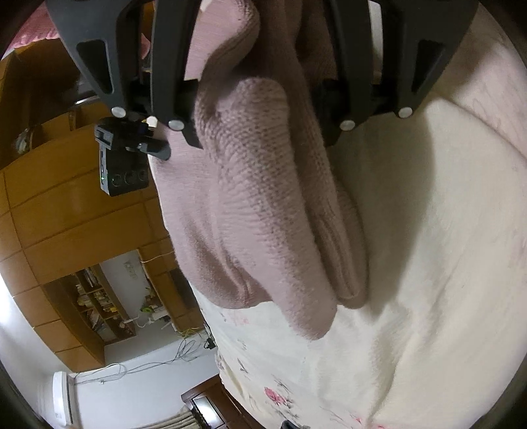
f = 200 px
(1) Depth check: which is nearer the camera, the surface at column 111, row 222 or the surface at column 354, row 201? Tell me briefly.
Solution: The surface at column 354, row 201 is nearer the lens.
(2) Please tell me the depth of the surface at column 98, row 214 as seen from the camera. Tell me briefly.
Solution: I'd say 119.0 centimetres.
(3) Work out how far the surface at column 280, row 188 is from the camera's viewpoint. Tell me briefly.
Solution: 7.1 centimetres, roughly.
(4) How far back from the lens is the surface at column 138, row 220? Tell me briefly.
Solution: 143.5 centimetres from the camera.
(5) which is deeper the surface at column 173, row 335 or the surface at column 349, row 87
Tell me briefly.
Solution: The surface at column 173, row 335 is farther.
